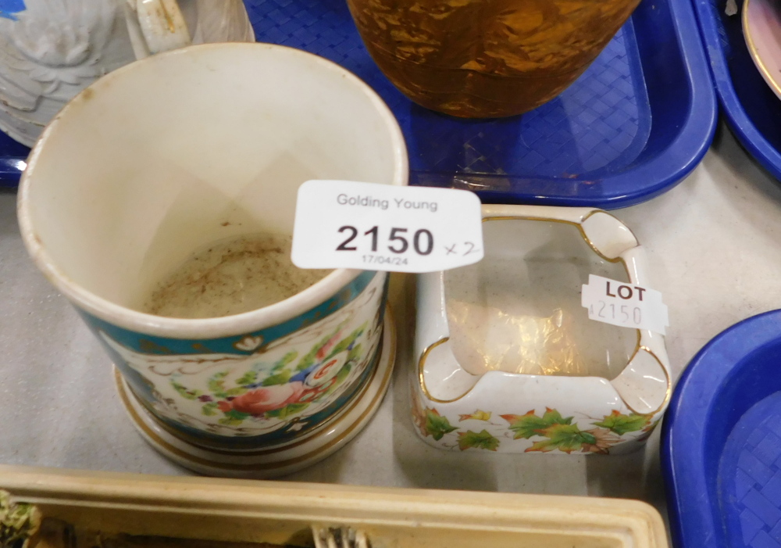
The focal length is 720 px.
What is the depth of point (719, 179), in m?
0.347
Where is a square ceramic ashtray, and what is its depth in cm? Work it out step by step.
Position in the image: (536, 341)
Edge pixels: (501, 451), (581, 209)
Size in the image = √((581 − 501)² + (451 − 209)²) = 255 px
Real size ≈ 9.7 cm
Depth = focal length × real size / size in the image = 720 × 9.7 / 255 = 27.4 cm
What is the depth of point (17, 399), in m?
0.279
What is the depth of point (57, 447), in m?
0.269
